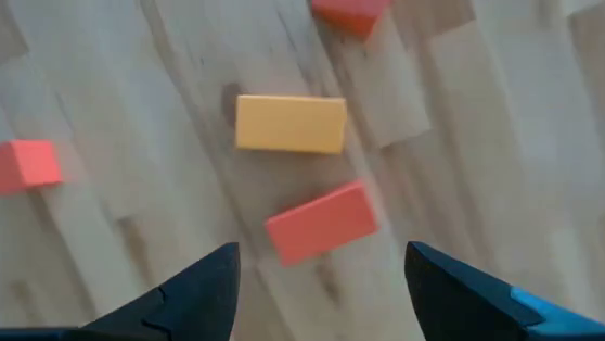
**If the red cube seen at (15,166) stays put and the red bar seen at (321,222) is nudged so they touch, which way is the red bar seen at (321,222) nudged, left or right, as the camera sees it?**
left

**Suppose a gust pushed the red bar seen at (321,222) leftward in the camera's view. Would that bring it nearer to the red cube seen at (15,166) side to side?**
yes

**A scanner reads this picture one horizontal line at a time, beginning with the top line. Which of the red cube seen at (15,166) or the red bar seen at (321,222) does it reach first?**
the red cube

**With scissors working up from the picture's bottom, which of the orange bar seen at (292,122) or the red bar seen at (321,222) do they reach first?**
the red bar

